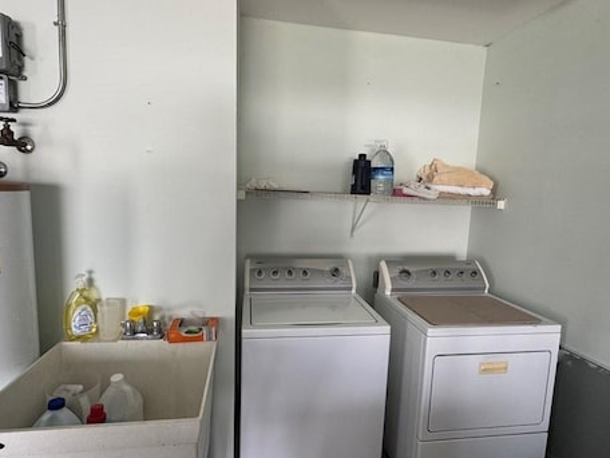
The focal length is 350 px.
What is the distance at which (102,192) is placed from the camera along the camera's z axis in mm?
1286

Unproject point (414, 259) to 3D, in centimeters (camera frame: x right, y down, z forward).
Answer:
(70, 20, 227)

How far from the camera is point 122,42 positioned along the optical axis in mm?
1240

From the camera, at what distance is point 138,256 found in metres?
1.34

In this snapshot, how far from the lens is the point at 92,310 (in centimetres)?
128

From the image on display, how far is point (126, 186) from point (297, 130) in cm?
112

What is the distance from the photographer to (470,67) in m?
2.28

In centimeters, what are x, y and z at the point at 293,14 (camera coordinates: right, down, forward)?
(-7, -118, 194)

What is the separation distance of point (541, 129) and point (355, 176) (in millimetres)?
977

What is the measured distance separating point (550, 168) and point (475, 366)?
1.06 m

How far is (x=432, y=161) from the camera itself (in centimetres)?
221

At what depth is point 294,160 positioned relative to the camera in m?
2.13

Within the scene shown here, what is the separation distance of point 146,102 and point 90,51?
0.24 metres

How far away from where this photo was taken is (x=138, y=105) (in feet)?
4.17

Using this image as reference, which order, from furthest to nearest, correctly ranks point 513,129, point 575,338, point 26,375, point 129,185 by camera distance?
point 513,129, point 575,338, point 129,185, point 26,375

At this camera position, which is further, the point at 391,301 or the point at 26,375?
the point at 391,301

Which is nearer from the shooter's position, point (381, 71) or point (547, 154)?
point (547, 154)

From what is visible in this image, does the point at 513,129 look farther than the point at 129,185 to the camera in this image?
Yes

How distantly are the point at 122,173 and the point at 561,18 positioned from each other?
7.01 feet

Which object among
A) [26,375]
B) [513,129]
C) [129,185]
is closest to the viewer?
[26,375]

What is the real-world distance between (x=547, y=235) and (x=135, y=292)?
1.94 m

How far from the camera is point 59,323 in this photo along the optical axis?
132cm

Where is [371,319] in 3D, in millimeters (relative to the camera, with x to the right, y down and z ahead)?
(295, 408, 1564)
